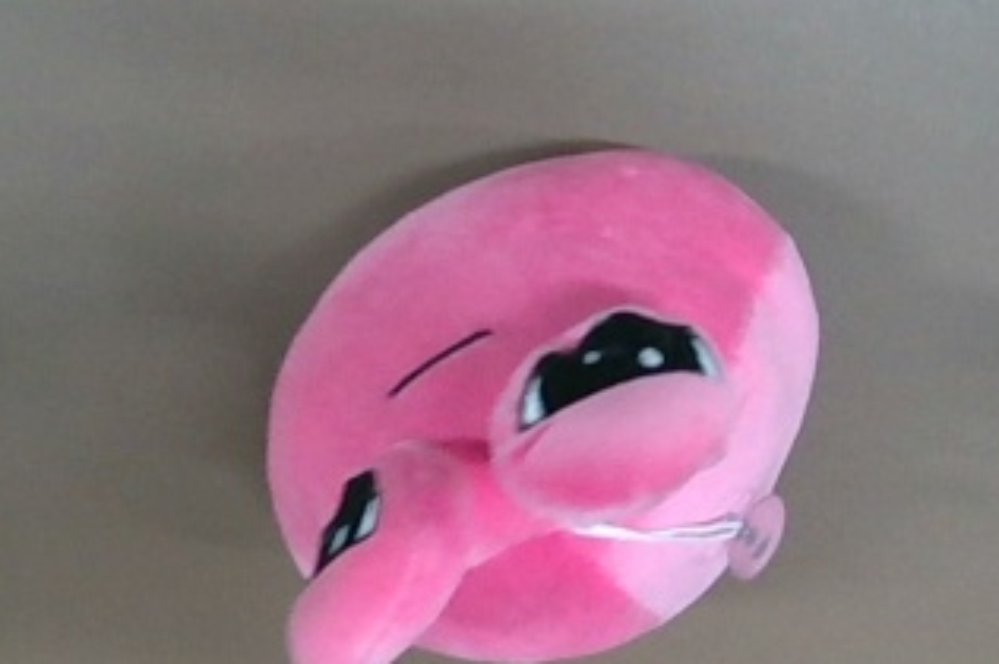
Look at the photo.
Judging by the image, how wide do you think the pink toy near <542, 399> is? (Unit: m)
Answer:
0.174 m, roughly.
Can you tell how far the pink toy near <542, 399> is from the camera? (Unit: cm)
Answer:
29.0 cm.
